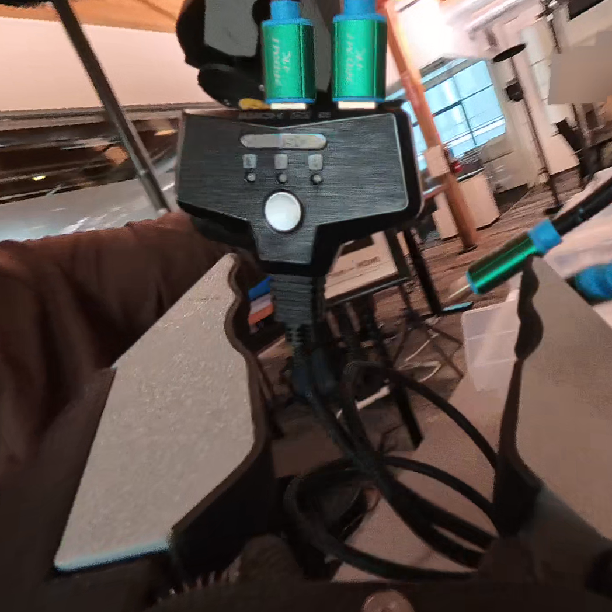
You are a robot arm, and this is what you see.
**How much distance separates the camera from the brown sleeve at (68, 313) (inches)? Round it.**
Looks like 18 in.

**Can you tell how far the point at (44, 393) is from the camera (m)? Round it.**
It's about 0.44 m away.

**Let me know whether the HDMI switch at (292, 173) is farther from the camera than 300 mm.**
Nope.

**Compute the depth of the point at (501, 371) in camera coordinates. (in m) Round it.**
I'd estimate 0.37 m.

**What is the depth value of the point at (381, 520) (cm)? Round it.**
The depth is 34 cm.

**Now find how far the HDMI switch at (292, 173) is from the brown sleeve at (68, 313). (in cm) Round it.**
They're about 36 cm apart.

